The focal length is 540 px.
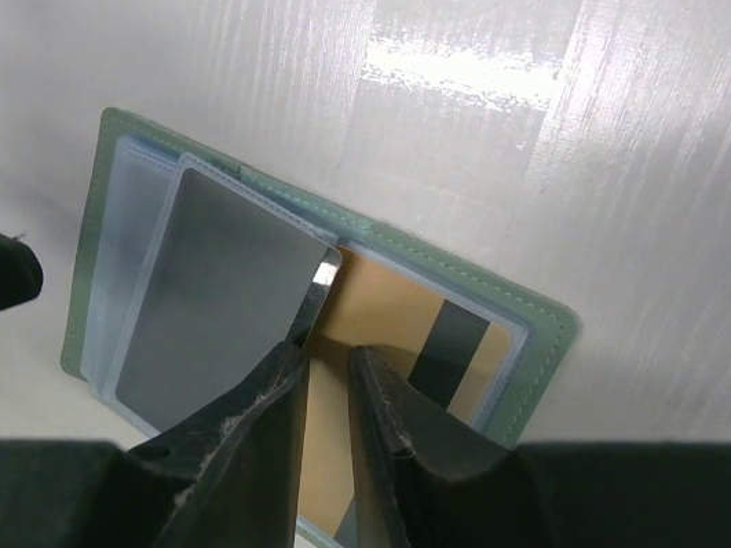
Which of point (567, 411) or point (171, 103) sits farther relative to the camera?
point (171, 103)

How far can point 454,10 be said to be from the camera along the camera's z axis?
133 mm

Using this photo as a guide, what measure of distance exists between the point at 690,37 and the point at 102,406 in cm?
21.6

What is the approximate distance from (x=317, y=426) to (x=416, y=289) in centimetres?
5.3

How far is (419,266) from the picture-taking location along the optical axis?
0.144m

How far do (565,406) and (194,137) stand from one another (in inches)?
5.20

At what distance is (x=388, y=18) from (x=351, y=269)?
0.215ft

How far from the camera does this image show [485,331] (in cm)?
13.9

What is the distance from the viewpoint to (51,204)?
0.649 ft

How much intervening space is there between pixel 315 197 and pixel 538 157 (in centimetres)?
6.0

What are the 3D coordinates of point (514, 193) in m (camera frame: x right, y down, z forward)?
(0.036, -0.019, 0.134)

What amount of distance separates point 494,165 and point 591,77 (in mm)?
28

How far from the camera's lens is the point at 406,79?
0.140 metres

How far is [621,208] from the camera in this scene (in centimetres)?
12.5

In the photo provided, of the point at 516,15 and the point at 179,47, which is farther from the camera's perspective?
the point at 179,47

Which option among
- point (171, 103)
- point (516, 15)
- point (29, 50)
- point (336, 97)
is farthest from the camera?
point (29, 50)

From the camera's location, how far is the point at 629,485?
0.032 meters

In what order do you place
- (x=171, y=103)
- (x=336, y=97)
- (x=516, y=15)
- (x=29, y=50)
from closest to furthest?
1. (x=516, y=15)
2. (x=336, y=97)
3. (x=171, y=103)
4. (x=29, y=50)

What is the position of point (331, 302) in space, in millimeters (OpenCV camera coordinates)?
(-10, 8, 155)

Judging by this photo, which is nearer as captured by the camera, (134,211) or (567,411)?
(567,411)

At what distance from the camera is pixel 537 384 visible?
138 millimetres

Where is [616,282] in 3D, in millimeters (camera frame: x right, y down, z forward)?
(58, 2, 128)

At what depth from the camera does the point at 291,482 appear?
4.27 inches
